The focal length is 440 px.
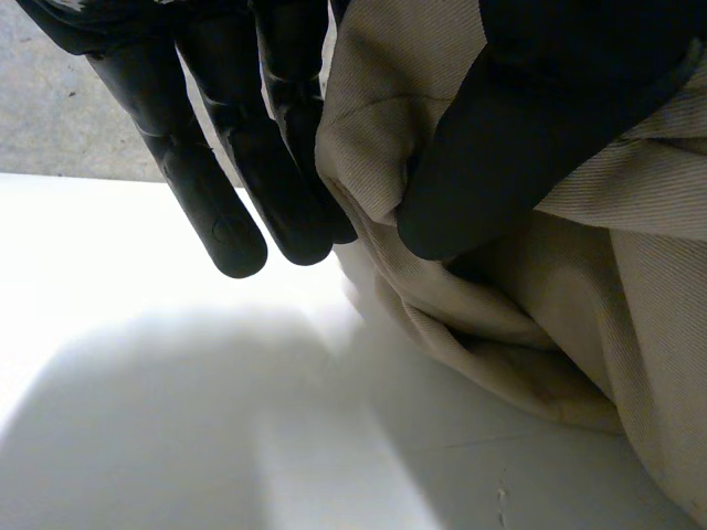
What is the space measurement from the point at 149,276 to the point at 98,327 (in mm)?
76

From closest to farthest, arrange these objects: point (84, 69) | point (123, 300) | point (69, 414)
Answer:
point (69, 414)
point (123, 300)
point (84, 69)

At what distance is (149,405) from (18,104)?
0.45 meters

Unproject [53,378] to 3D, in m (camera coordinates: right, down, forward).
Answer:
(-0.191, 0.070, 0.273)

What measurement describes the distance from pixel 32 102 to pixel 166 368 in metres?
0.42

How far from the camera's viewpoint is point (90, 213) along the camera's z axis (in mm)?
464

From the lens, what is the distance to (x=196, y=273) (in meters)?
0.40

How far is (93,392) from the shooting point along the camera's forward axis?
269 millimetres

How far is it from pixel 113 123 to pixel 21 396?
1.308ft

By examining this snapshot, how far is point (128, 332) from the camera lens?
321 millimetres

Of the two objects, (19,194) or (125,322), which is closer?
(125,322)

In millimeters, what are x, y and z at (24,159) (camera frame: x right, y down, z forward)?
(-401, -133, 522)

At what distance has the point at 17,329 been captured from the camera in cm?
30.0

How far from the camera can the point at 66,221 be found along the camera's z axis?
17.33 inches

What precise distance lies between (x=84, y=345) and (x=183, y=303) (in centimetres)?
8.0

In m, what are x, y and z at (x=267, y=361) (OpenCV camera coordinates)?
(-0.062, 0.067, 0.311)

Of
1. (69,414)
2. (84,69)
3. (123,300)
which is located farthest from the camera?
(84,69)

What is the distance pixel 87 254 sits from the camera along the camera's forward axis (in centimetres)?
39.8

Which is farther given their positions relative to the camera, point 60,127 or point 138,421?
point 60,127

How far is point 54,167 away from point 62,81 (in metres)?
0.10

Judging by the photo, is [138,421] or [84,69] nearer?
[138,421]

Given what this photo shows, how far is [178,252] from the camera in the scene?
42.9 cm

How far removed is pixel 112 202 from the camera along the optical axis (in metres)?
0.50
